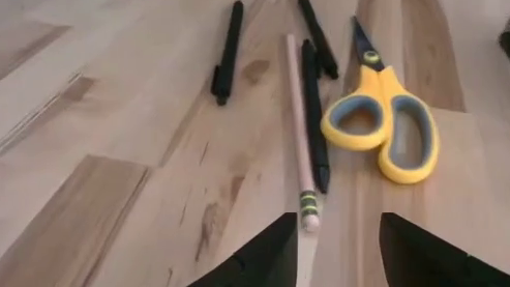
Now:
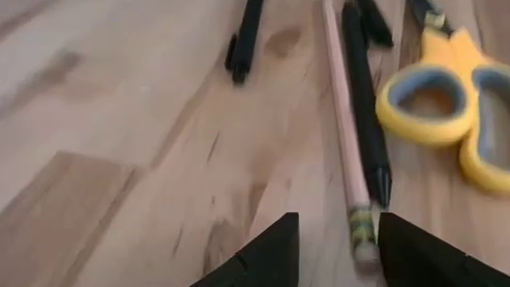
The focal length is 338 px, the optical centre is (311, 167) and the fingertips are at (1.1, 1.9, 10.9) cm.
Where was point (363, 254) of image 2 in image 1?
[308, 220]
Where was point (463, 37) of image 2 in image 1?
[390, 73]
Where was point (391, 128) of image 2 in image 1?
[330, 140]
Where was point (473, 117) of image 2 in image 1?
[387, 133]
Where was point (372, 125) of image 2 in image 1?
[319, 136]
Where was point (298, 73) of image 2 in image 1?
[266, 95]
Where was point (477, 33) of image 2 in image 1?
[402, 67]
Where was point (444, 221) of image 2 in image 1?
[364, 203]
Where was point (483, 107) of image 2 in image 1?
[397, 124]
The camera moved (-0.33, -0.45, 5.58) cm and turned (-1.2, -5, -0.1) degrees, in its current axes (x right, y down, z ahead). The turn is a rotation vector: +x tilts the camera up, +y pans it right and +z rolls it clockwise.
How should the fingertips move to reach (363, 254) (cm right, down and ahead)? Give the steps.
Match in image 1: (308, 220)
Lens distortion: small
Corrected for the turn = (308, 220) rotated by (1.2, 5, 0.1) degrees = (337, 213)
Shift in y = 213 - 254 = -41 px
Pixels from centre = 213 - 167 = 46 px
Depth = (focal length · move down - pixels from centre · move ahead) / shift = (338 · (-0.45) - 46 · 5.58) / (-41) = (-152.1 - 256.68) / (-41) = -408.78 / (-41) = 10.0 cm
Right of the camera = (x - centre x) · depth / focal length = (363 - 311) · 10.0 / 338 = 1.5 cm
Down from the camera = (y - centre y) · depth / focal length = (254 - 167) · 10.0 / 338 = 2.6 cm
Offset = (right, down, depth) - fingertips = (1.5, 2.6, 10.0) - (1.1, 1.9, 10.9) = (0.4, 0.7, -0.9) cm
Between the fingers? yes
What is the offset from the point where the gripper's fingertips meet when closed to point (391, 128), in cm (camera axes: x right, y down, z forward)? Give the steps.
Match in image 1: (330, 140)
Lens distortion: small
Corrected for the turn = (330, 140) rotated by (1.2, 5, 0.1) degrees = (360, 133)
Shift in x = 360 - 391 = -31 px
Pixels from centre = 360 - 311 = 49 px
Depth = (focal length · move right - pixels from centre · move ahead) / shift = (338 · (-0.33) - 49 · 5.58) / (-31) = (-111.54 - 273.42) / (-31) = -384.96 / (-31) = 12.4 cm
Right of the camera = (x - centre x) · depth / focal length = (391 - 311) · 12.4 / 338 = 2.9 cm
Down from the camera = (y - centre y) · depth / focal length = (128 - 167) · 12.4 / 338 = -1.4 cm
Offset = (right, down, depth) - fingertips = (2.9, -1.4, 12.4) - (1.1, 1.9, 10.9) = (1.8, -3.3, 1.5) cm
Between the fingers? no
